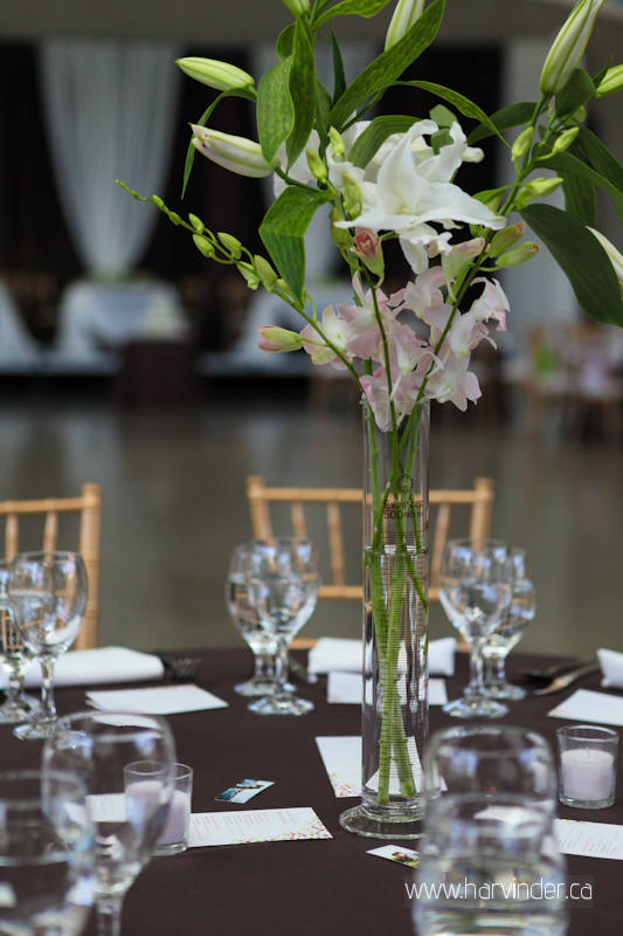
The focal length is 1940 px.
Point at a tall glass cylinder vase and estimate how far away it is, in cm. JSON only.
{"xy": [393, 631], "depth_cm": 170.6}
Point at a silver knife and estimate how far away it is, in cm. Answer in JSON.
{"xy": [567, 679], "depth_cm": 212.8}
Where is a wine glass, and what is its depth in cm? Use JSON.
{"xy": [46, 620], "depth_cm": 191.2}
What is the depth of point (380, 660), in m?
1.709
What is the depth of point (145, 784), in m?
1.432
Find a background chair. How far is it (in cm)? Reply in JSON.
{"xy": [336, 524], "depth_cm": 281.4}
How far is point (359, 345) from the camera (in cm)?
165.5
